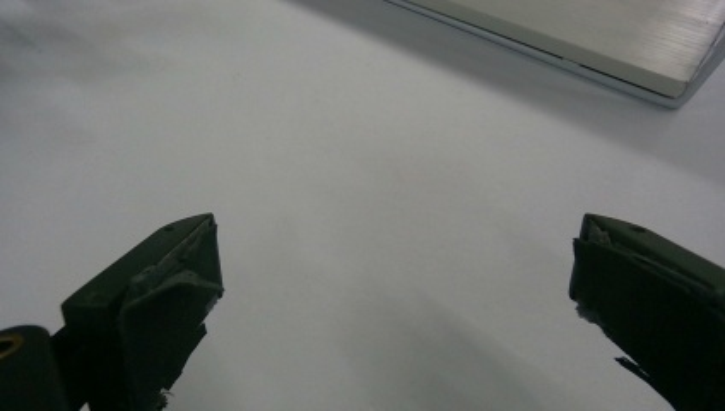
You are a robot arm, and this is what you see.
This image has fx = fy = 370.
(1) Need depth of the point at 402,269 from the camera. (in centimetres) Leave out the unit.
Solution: 14.8
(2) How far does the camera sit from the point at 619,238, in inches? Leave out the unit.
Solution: 3.0
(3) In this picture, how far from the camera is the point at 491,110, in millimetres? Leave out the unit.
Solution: 201
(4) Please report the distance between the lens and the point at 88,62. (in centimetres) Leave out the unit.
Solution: 24.4
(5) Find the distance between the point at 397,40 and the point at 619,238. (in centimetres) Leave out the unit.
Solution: 20.7
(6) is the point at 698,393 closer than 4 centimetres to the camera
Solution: no
